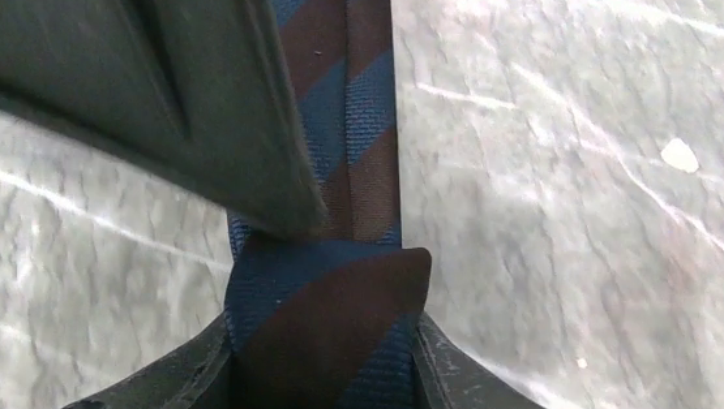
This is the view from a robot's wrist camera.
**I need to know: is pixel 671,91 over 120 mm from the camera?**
yes

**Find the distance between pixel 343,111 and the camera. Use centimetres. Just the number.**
17.0

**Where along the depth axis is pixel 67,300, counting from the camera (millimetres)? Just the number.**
161

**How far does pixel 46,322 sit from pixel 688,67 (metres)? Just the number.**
0.207

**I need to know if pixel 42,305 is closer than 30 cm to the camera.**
yes

